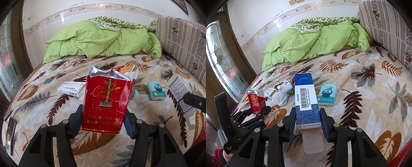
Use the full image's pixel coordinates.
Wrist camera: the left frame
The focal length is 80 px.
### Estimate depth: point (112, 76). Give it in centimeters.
8.6

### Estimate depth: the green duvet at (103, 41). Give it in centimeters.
49.1

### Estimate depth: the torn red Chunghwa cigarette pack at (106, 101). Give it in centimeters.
9.0

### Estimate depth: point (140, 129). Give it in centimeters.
6.2

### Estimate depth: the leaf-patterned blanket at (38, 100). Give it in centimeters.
22.8

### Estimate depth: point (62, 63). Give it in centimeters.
49.6

